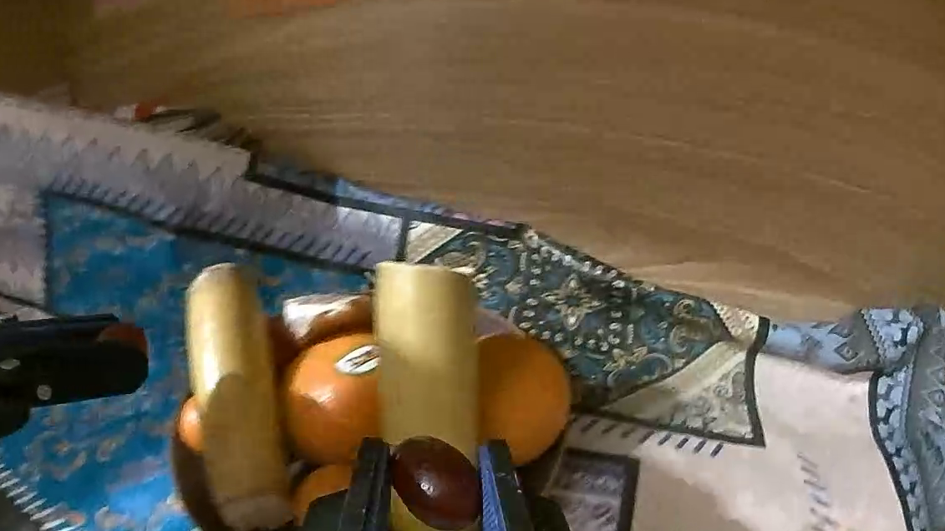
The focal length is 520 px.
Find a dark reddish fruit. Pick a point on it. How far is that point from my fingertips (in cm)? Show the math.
Where the fingertips would meet: pixel (433, 472), depth ≈ 12.9 cm
Dark reddish fruit: pixel (435, 480), depth ≈ 11.5 cm
Forward = object depth − fingertip depth = 11.5 − 12.9 = -1.4 cm
Right of the fingertips ≈ 0.0 cm
Down from the fingertips ≈ -0.2 cm
Straight-line distance = √(forward² + right² + down²) = √((-1.4)² + 0.0² + (-0.2)²) = 1.4 cm
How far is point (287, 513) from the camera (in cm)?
19.2
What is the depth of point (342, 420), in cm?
20.0
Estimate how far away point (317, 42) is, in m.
0.305
